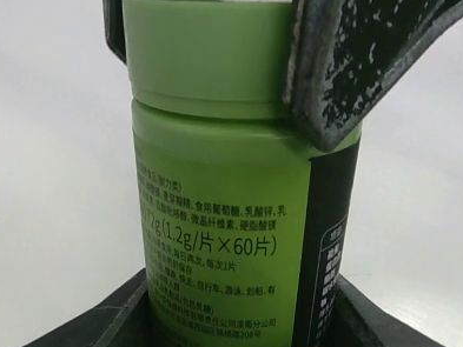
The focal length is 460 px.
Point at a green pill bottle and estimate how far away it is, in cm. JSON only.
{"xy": [245, 205], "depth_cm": 8.6}
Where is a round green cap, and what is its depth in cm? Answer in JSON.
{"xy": [205, 49], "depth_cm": 7.4}
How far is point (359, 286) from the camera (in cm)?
41.3
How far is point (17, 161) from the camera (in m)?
0.454
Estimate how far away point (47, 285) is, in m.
0.406
